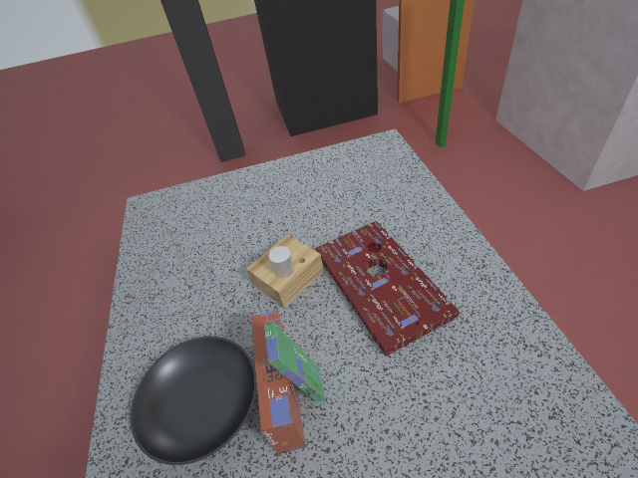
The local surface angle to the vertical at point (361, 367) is 90 deg.
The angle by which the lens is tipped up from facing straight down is 44 deg.
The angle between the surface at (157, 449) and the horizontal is 47 deg.
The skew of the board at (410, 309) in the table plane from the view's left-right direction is 64 deg.
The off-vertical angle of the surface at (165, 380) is 57 deg.
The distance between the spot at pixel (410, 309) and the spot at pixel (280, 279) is 7 inches.
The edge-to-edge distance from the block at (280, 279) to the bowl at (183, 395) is 3 inches.
